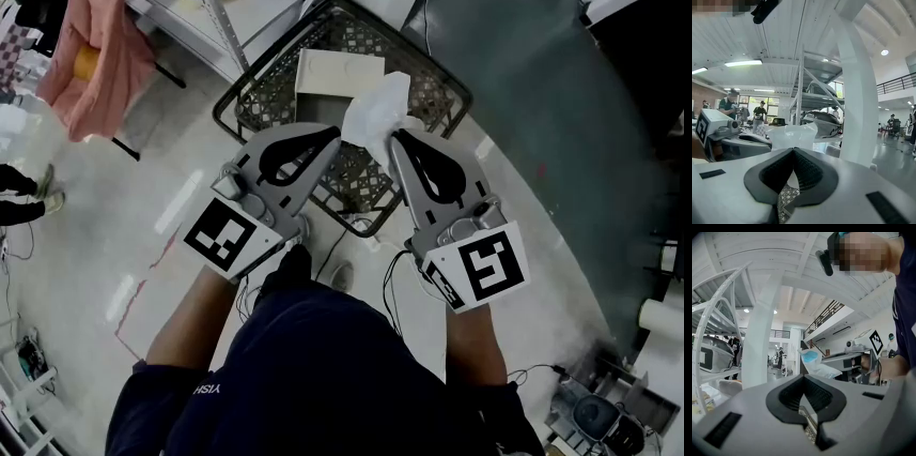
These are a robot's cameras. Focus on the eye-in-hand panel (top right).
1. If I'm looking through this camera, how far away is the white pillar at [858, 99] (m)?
Its depth is about 0.552 m.
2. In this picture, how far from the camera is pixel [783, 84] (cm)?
That's 355.5 cm.
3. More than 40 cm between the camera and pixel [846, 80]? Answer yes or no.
Yes.
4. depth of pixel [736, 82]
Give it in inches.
The camera is 120.0 in from pixel [736, 82].
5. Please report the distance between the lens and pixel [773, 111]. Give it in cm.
It's about 407.7 cm away.
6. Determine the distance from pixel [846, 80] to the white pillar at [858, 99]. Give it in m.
About 0.252 m apart.
